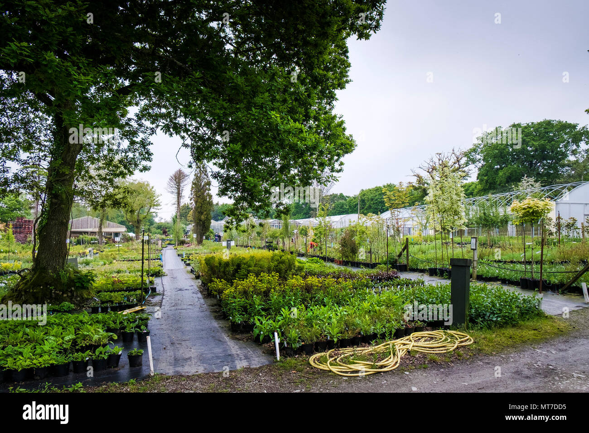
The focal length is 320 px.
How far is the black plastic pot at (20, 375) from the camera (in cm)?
367.0
